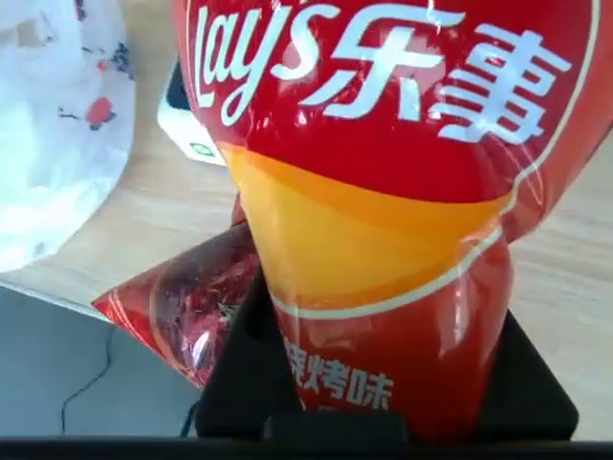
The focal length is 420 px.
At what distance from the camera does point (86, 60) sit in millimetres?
287

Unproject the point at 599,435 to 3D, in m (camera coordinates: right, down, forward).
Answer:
(0.168, 0.118, 0.227)

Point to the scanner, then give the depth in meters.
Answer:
(180, 115), 0.278 meters

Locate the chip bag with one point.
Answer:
(397, 192)

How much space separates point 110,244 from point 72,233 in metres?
0.039

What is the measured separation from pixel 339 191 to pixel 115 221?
324 millimetres

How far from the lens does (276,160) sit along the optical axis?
0.207ft

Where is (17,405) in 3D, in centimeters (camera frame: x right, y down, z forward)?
(-90.2, 55.0, 135.0)

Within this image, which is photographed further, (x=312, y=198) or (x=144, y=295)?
(x=144, y=295)

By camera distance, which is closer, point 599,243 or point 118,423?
point 599,243

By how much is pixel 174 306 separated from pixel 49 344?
5.025 ft

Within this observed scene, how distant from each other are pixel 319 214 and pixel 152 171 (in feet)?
1.026

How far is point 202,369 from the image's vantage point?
106mm

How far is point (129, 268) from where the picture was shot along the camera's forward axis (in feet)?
1.071

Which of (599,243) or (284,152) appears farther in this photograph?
(599,243)

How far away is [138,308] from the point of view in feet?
0.401

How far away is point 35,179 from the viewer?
28.3cm

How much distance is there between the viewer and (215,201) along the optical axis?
322 mm

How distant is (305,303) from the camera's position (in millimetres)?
66
